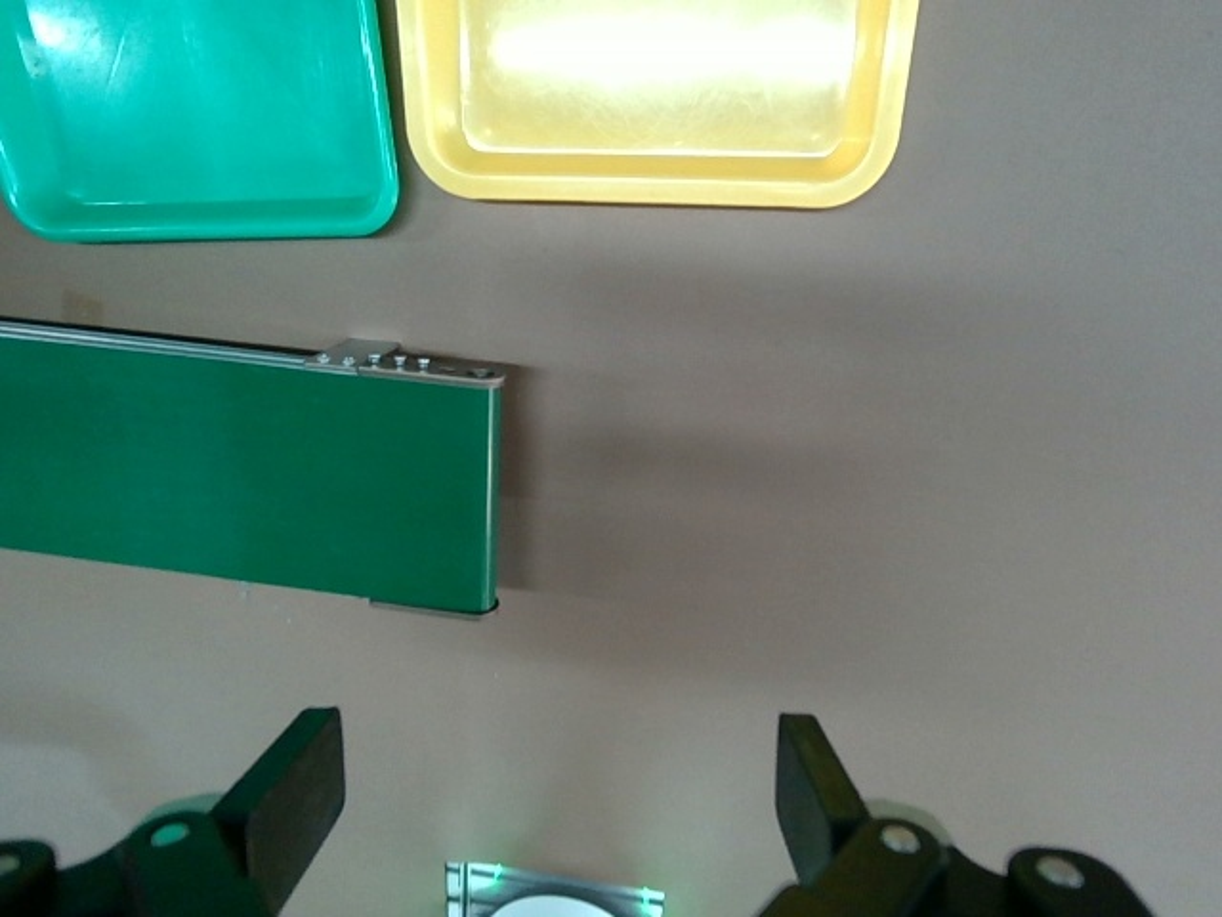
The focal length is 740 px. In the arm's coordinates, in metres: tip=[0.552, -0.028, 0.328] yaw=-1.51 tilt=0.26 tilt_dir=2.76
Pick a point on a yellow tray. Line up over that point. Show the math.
Yellow tray: at (728, 104)
Where the gripper would land: (651, 377)
Error right in the picture ≈ 0.042 m
Error up in the picture ≈ 0.157 m
Picture right, in the arm's axes = (cos(yaw), sin(yaw)) = (cos(-1.51), sin(-1.51)) = (0.061, -0.998)
Picture up, in the arm's axes = (-sin(yaw), cos(yaw)) = (0.998, 0.061)
Move = error right * picture right + error up * picture up = 0.042 * (0.061, -0.998) + 0.157 * (0.998, 0.061) = (0.159, -0.032) m
New position = tip + move = (0.552, -0.028) + (0.159, -0.032) = (0.711, -0.060) m
Length of the move = sqrt(0.159^2 + (-0.032)^2) = 0.162 m
Lined up already (within 0.02 m)? 0.162 >= 0.02, so no
